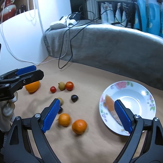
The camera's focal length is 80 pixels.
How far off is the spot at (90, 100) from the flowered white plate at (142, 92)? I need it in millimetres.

Approximately 179mm.

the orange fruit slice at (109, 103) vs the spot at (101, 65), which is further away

The spot at (101, 65).

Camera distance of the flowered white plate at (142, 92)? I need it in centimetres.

It's 19.5cm away.

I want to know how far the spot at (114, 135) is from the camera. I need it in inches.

Approximately 6.0in.

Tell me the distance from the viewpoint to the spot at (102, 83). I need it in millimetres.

About 285mm from the camera.

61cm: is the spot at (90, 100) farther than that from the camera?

no

